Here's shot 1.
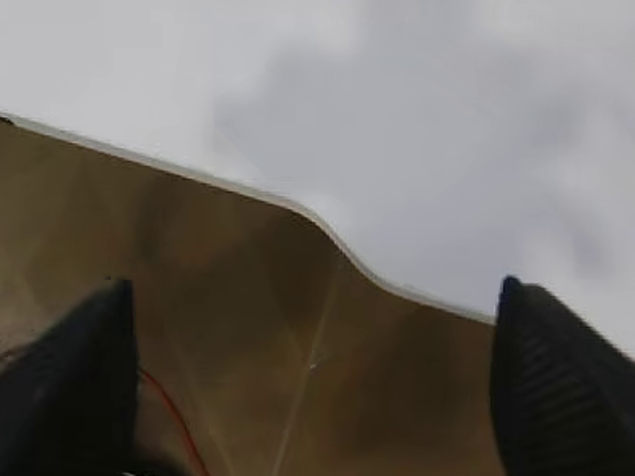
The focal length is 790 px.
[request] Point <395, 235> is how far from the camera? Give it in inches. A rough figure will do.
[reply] It's roughly 14 inches from the lens.
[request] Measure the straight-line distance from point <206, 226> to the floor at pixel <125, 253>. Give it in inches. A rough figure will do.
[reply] 5 inches
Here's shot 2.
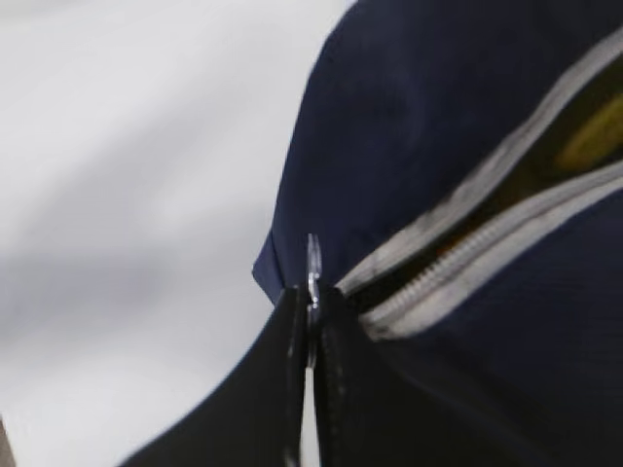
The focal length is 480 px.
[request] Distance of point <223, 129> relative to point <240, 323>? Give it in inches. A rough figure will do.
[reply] The distance is about 6 inches.
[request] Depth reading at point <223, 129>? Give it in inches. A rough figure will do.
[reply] Looks like 15 inches.
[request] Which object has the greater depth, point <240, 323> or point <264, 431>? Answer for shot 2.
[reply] Point <240, 323> sits farther back.
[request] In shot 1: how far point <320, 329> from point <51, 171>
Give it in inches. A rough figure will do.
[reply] It's about 18 inches.
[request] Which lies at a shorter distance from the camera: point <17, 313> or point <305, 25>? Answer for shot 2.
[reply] Point <17, 313>.
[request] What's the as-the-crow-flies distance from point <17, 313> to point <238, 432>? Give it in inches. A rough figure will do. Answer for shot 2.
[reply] The distance is about 12 inches.
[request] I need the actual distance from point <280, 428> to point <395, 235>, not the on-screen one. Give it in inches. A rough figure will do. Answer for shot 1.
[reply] 31 inches or so.
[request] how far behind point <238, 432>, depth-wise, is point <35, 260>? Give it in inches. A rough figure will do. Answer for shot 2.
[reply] That's about 10 inches.
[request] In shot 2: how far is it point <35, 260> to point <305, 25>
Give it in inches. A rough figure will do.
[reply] Approximately 12 inches.
